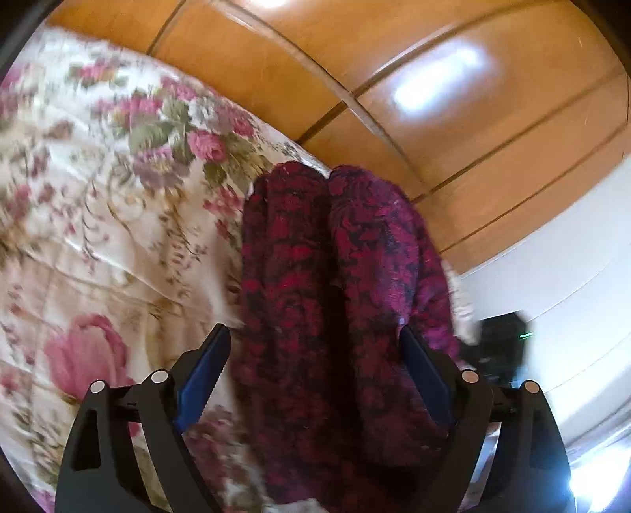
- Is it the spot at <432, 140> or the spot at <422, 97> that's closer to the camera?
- The spot at <422, 97>
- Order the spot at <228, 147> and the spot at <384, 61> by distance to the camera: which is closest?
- The spot at <228, 147>
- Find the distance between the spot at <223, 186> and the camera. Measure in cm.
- Approximately 22.7 centimetres
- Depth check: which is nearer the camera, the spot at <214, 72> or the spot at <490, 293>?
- The spot at <214, 72>
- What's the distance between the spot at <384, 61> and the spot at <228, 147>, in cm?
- Approximately 34.9 centimetres
